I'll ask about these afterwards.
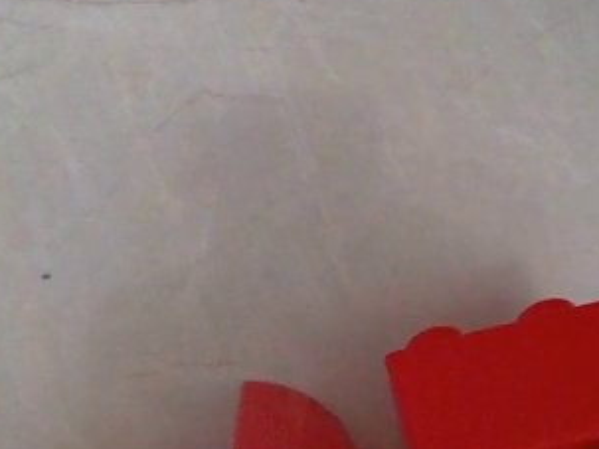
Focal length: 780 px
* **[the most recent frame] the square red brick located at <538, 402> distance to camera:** 9 centimetres
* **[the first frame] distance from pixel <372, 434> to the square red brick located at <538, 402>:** 4 centimetres
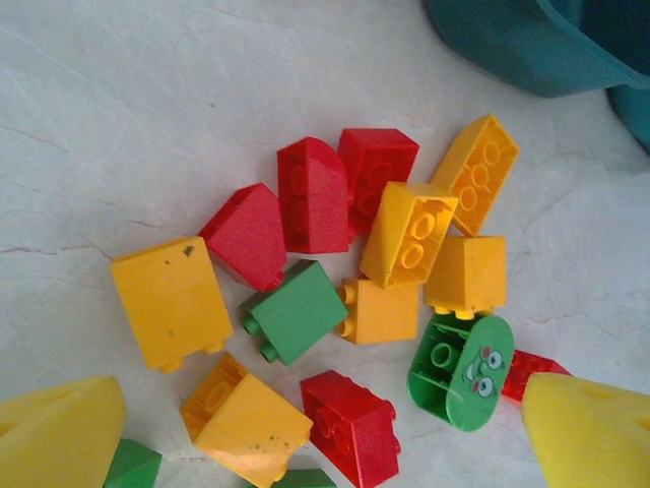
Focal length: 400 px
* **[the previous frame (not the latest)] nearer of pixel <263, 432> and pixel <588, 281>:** Pixel <263, 432>
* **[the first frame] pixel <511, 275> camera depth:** 12 centimetres
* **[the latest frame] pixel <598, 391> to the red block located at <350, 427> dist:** 10 centimetres
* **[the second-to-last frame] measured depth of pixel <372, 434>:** 12 centimetres
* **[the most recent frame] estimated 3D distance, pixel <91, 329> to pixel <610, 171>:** 38 centimetres
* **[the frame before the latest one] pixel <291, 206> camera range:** 12 centimetres
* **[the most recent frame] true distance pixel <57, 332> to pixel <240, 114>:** 11 centimetres
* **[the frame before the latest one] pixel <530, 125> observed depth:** 12 centimetres
